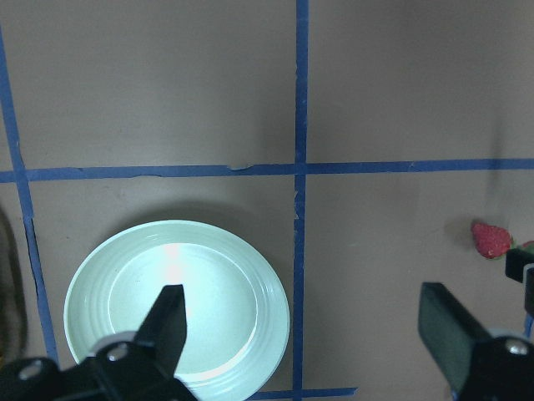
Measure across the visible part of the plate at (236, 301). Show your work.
True size ≈ 19.3 cm
Edge pixels: (76, 272), (287, 338)
Apparent size = √((287 − 76)² + (338 − 272)²) = 221 px
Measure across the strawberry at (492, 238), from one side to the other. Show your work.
True size ≈ 2.9 cm
Edge pixels: (492, 225), (492, 258)
Apparent size = 258 − 225 = 33 px
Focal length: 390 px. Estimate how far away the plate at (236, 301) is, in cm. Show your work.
Distance = focal length × true size / apparent size = 390 × 19.3 / 221 = 34.1 cm
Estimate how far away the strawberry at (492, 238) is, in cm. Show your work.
Distance = focal length × true size / apparent size = 390 × 2.9 / 33 = 34.3 cm
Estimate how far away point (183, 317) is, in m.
0.143
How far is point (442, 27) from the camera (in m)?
0.319
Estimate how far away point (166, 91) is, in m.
0.319
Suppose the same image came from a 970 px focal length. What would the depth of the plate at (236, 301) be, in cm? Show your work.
Distance = focal length × true size / apparent size = 970 × 19.3 / 221 = 84.7 cm
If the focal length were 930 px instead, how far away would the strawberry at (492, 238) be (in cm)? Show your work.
Distance = focal length × true size / apparent size = 930 × 2.9 / 33 = 81.7 cm
